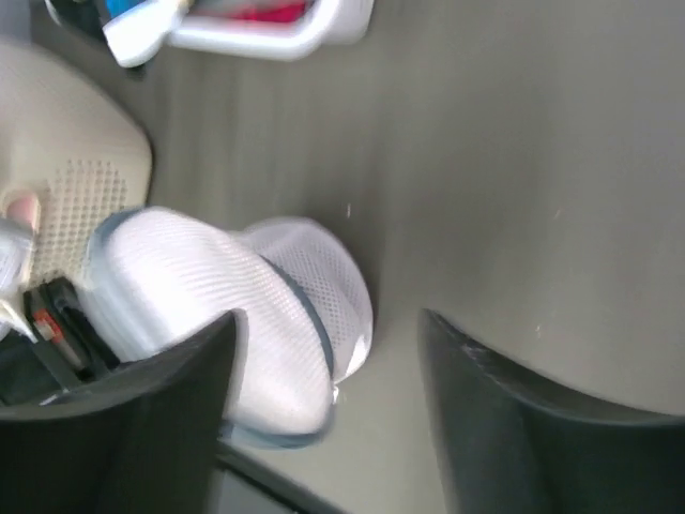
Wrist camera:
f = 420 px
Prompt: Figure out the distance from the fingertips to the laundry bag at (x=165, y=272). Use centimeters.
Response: 13 cm

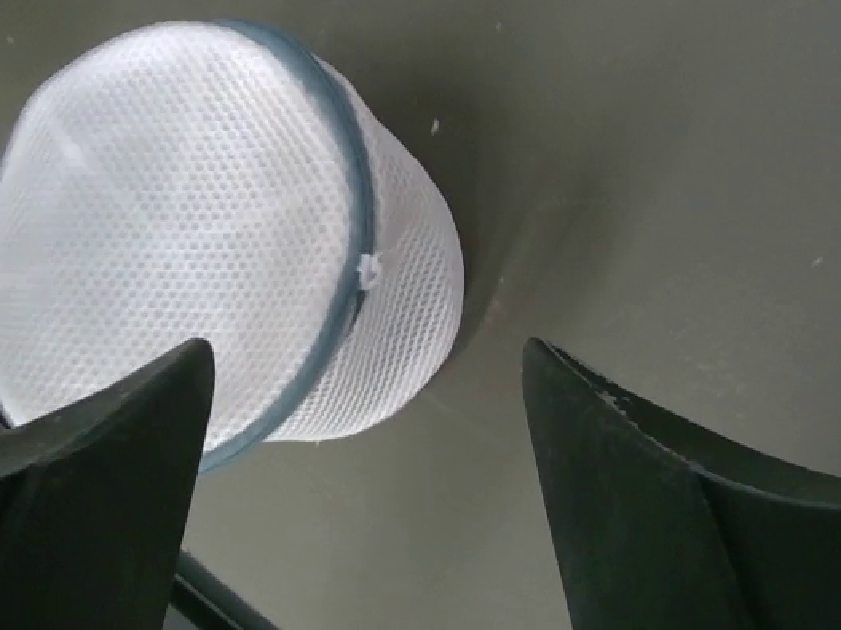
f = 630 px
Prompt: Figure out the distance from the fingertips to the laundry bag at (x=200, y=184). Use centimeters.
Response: 10 cm

